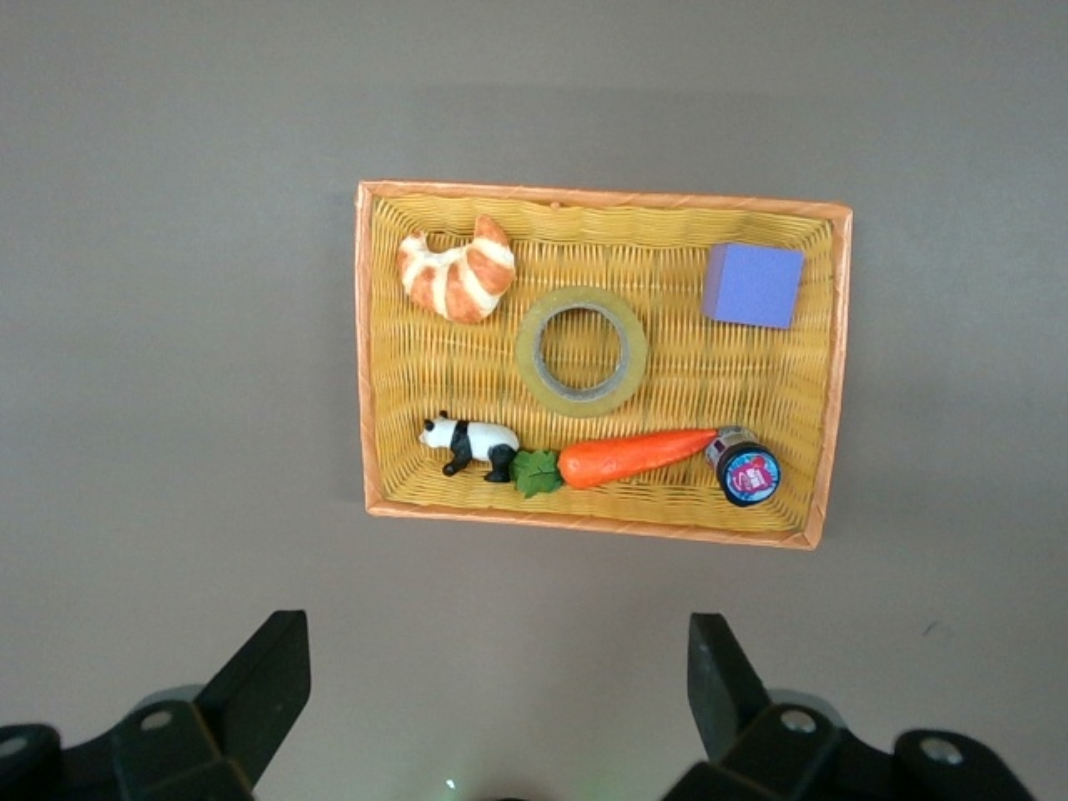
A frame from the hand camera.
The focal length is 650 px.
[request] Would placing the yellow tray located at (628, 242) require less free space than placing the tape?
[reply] No
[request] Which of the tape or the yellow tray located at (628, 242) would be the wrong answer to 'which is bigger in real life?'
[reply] The tape
